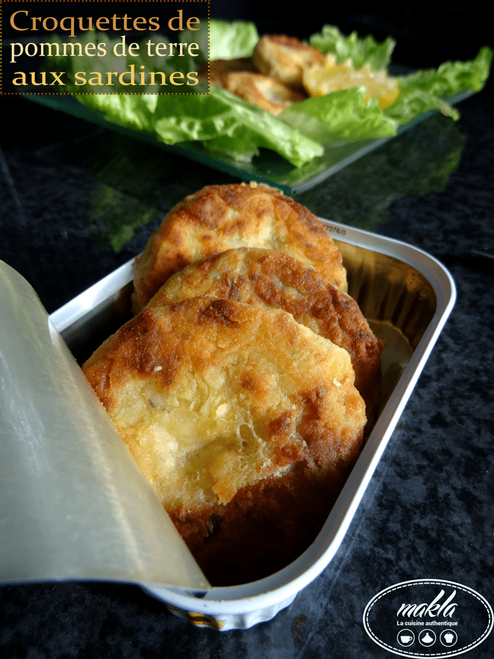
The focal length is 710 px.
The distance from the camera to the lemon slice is 38.1 centimetres.
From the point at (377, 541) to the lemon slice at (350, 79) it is 26.8 centimetres.
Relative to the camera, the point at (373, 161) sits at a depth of 35.9 centimetres.
